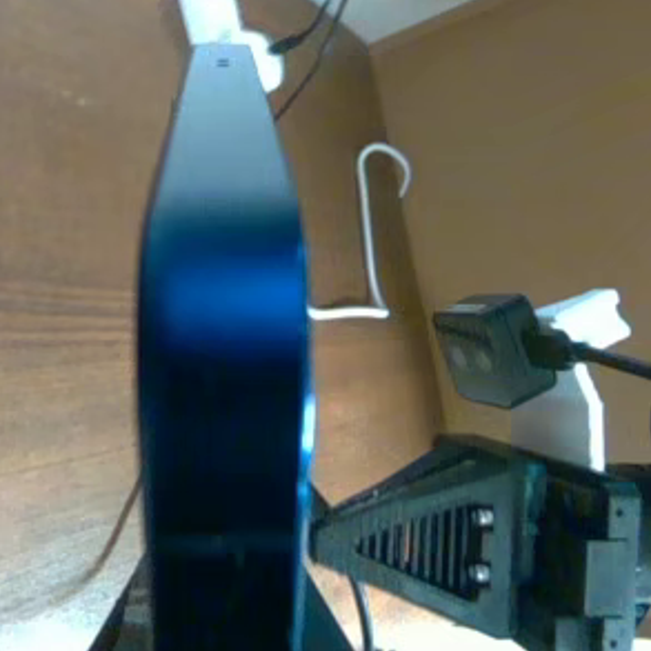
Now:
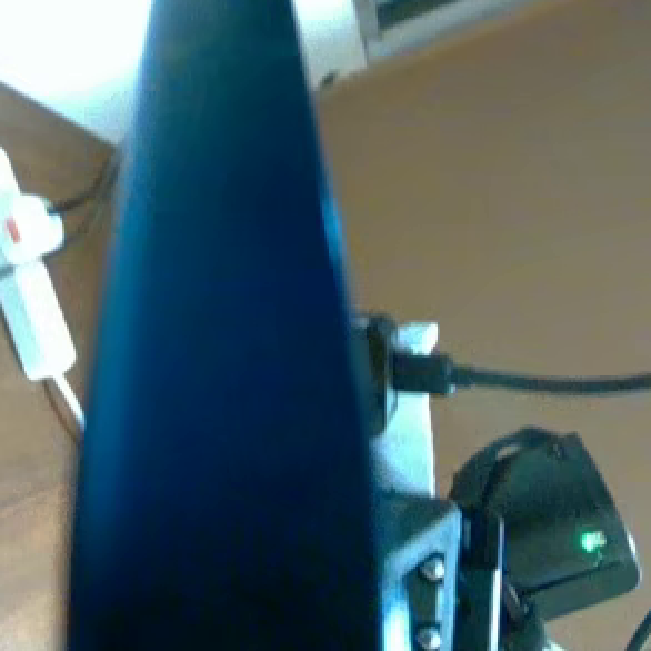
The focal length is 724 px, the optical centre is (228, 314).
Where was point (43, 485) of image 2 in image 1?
hidden
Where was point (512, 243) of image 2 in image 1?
out of view
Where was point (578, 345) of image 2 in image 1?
out of view
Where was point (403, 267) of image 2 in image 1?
out of view
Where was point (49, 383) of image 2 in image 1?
hidden
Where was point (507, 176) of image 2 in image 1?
out of view
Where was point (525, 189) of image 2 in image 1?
out of view
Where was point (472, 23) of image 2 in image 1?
out of view
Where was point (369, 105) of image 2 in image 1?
out of view
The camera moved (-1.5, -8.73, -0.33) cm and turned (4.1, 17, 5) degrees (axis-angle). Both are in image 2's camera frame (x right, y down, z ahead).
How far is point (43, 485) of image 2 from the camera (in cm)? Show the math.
Match in image 1: hidden, so can't triangulate
Depth by eye: about 58.3 cm
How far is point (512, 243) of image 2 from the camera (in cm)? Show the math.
Match in image 1: out of view, so can't triangulate
Depth by eye: about 90.2 cm
